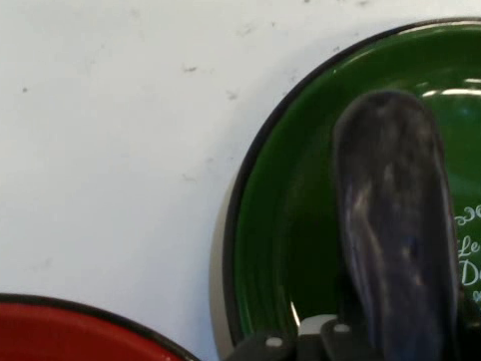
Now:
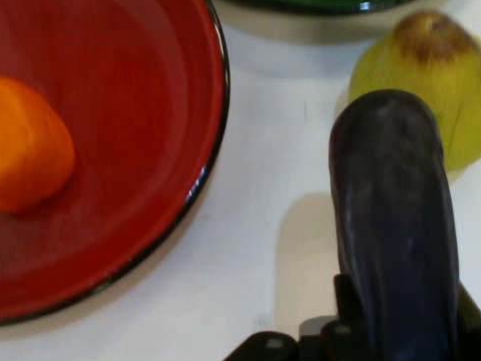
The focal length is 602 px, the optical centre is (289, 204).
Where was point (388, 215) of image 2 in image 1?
moved
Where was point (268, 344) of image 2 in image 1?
on the gripper
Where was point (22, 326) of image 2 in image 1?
out of view
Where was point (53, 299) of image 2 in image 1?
out of view
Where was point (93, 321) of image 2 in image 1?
out of view
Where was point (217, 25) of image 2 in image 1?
out of view
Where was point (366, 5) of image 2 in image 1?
out of view
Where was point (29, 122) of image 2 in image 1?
out of view
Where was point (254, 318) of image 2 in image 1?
out of view
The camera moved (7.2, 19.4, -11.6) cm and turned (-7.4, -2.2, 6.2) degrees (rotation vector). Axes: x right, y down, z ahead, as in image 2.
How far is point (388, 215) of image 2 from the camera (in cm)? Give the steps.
In image 1: it moved, so can't triangulate
Depth ≈ 16.2 cm
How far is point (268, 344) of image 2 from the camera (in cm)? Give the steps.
In image 1: it moves with the camera, so can't triangulate
Depth ≈ 13.3 cm
